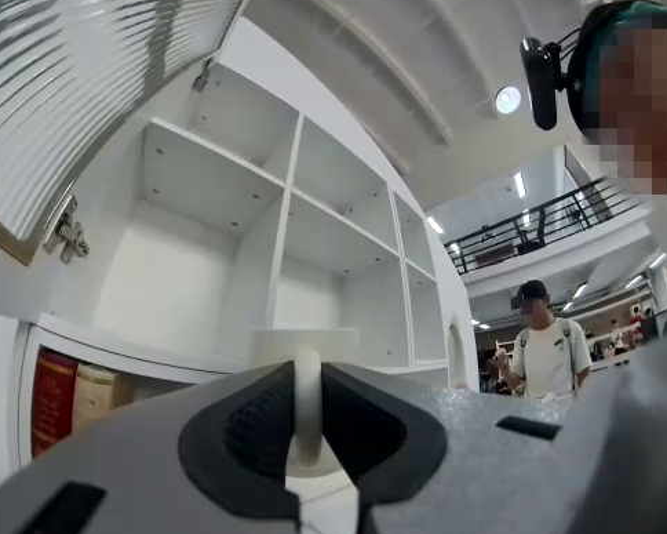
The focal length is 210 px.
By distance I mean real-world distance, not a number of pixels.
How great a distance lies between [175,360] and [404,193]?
1847 millimetres

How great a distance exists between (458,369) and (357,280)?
1362mm

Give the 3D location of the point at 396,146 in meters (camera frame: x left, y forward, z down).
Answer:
(-1.627, 4.748, -2.960)

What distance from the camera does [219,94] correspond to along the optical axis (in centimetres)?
41.7

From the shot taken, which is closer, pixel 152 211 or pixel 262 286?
pixel 262 286

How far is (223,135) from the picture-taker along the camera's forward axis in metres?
0.537

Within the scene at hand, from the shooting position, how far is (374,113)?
3.961 m

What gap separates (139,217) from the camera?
1.132 feet

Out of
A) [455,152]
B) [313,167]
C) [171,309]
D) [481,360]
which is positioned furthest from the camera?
[481,360]

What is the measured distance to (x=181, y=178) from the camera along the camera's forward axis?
0.324 meters

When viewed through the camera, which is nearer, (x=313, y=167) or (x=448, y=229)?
(x=313, y=167)

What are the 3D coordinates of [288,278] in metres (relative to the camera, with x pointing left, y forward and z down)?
(0.132, 0.606, 0.033)

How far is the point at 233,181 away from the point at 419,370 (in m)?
0.624

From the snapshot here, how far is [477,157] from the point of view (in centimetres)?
411.7

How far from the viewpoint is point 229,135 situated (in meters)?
0.541

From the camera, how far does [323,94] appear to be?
4.300 feet

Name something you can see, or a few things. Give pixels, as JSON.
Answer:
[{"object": "bystander", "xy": [540, 341]}]

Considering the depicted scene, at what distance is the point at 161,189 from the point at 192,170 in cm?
11.1
